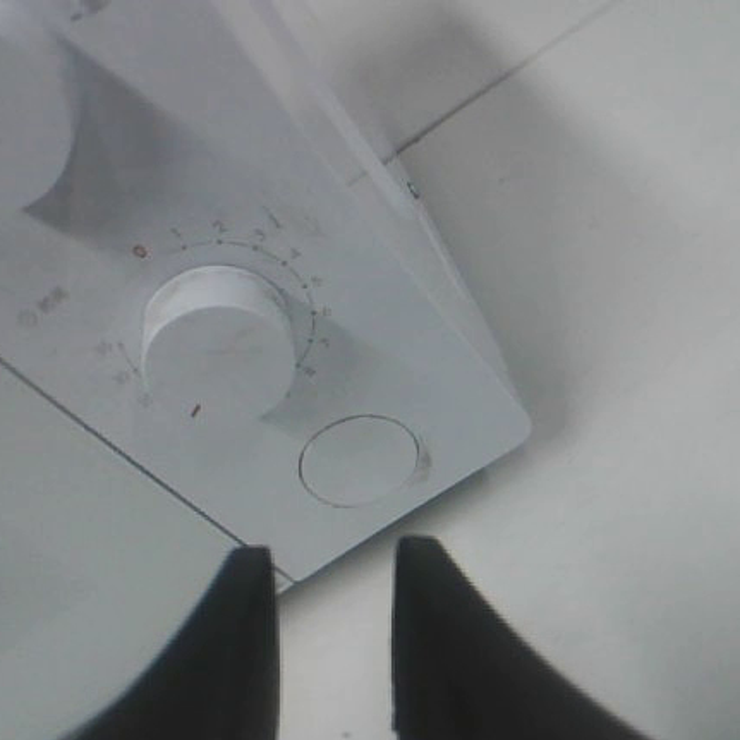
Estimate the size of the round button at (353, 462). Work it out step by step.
Physical span ~ 3.5 cm
Endpoints: (304, 487), (412, 433)
Span in pixels = sqrt((412 - 304)**2 + (487 - 433)**2) = 121 px
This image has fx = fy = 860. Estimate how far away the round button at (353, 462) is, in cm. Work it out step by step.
Distance = focal length * physical span / span in pixels = 860 * 3.5 / 121 = 24.9 cm
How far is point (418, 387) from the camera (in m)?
0.234
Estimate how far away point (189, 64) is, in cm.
17.6
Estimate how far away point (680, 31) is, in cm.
39.7
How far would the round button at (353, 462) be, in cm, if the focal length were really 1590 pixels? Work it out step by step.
Distance = focal length * physical span / span in pixels = 1590 * 3.5 / 121 = 46.0 cm
